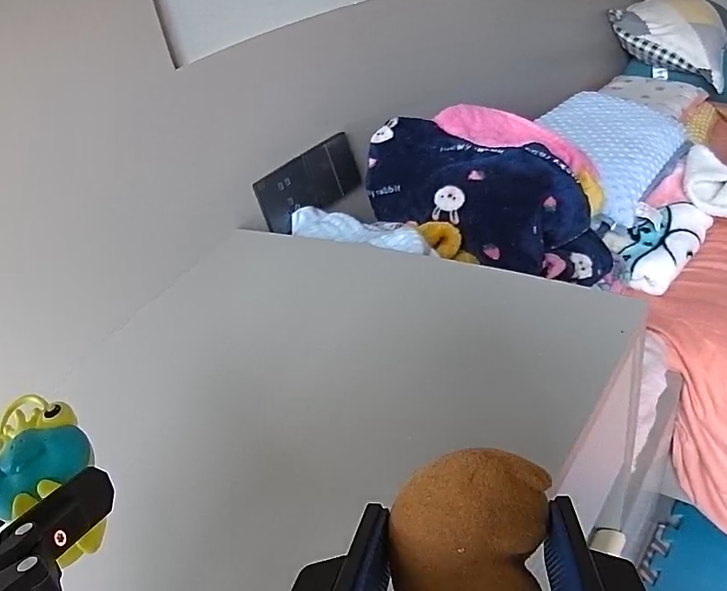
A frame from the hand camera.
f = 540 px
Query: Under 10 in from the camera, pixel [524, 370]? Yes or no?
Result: No.
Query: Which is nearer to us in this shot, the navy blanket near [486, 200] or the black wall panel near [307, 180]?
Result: The navy blanket.
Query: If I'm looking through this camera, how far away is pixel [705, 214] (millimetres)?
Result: 801 mm.
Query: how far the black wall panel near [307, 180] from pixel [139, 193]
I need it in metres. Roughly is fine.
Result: 0.24 m.
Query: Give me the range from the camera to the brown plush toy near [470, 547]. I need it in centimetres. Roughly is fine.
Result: 9 cm.
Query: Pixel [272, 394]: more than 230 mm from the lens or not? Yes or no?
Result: Yes.
